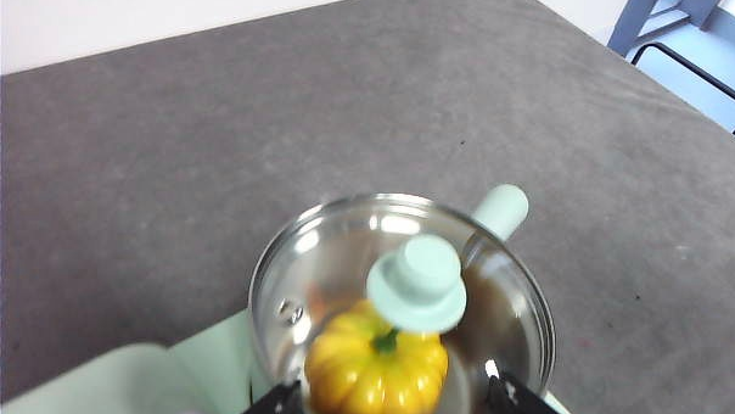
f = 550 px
Tell me which is closer to the gripper: the lid or the pumpkin.
The lid is closer.
